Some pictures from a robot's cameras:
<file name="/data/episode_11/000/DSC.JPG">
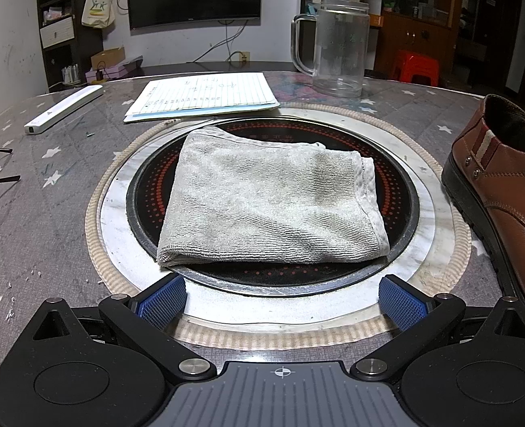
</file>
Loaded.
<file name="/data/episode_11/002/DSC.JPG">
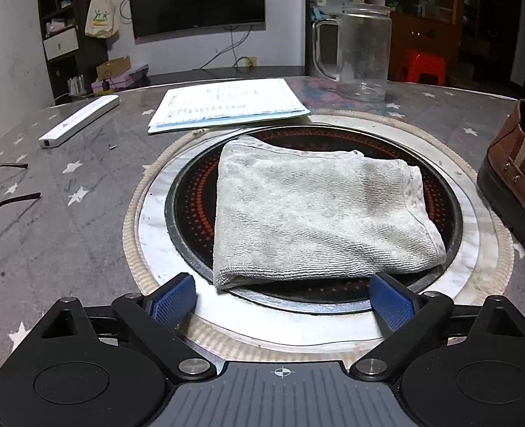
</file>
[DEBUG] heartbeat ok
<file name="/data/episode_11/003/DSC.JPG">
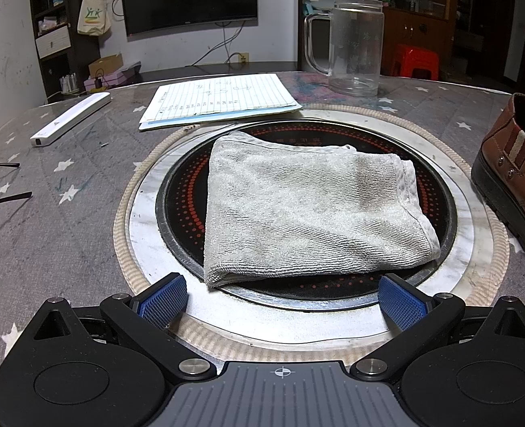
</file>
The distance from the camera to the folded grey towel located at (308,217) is 17.8 centimeters.
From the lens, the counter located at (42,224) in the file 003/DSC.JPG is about 19.3 centimeters away.
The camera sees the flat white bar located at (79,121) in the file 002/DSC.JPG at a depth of 34.0 centimeters.
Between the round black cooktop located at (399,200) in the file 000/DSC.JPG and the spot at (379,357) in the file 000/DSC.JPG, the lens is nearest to the spot at (379,357) in the file 000/DSC.JPG.
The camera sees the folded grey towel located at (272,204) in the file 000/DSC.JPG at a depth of 19.0 centimeters.
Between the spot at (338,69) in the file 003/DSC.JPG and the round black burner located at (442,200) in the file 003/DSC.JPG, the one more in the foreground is the round black burner located at (442,200) in the file 003/DSC.JPG.
